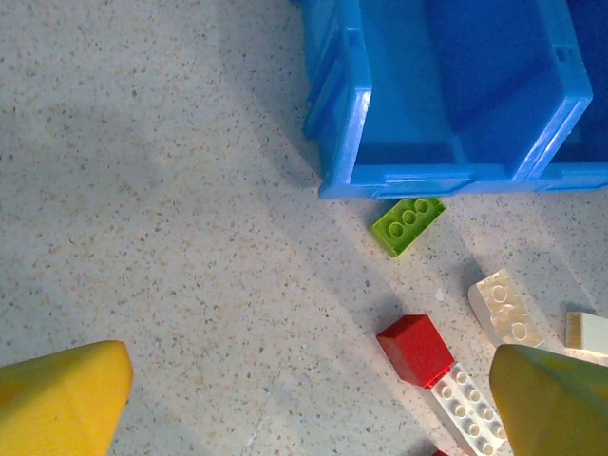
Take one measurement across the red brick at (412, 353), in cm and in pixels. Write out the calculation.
Real size ≈ 4.1 cm
Edges: (393, 366), (441, 337)
Apparent size = √((441 − 393)² + (366 − 337)²) = 56 px
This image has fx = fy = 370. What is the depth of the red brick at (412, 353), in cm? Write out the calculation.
Depth = focal length × real size ÷ apparent size = 370 × 4.1 ÷ 56 = 27.1 cm
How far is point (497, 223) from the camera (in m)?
0.330
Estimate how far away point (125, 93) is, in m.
0.281
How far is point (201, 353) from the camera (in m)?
0.252
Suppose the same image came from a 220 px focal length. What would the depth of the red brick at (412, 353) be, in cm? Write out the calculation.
Depth = focal length × real size ÷ apparent size = 220 × 4.1 ÷ 56 = 16.1 cm
